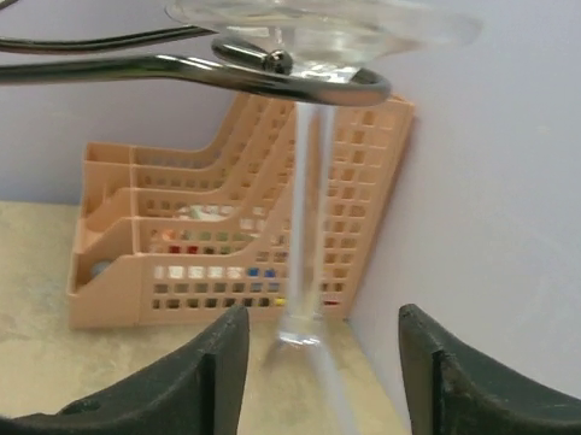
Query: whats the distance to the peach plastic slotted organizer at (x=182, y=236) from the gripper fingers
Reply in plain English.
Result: Estimated at 44.9 cm.
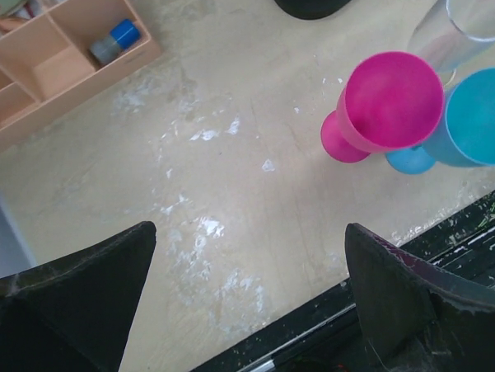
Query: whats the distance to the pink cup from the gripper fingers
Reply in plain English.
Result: Estimated at 25.8 cm.
